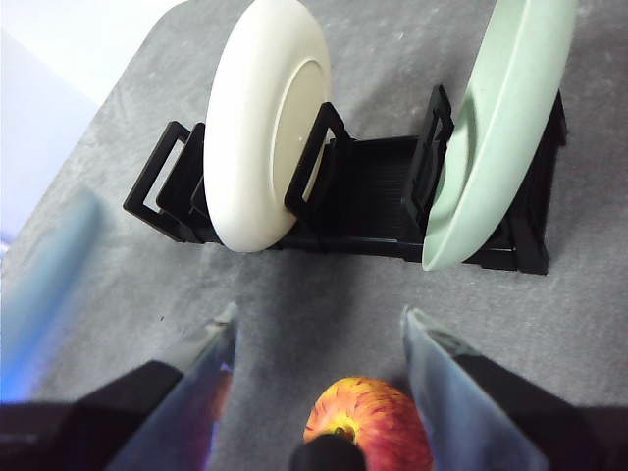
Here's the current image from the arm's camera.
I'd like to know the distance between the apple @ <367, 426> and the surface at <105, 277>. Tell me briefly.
Measured in 3D, the distance from the apple @ <367, 426> to the surface at <105, 277> is 45.2 centimetres.
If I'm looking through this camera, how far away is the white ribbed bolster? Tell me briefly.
This photo doesn't show any white ribbed bolster.
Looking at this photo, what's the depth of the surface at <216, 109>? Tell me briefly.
From the lens, the surface at <216, 109> is about 26.4 centimetres away.
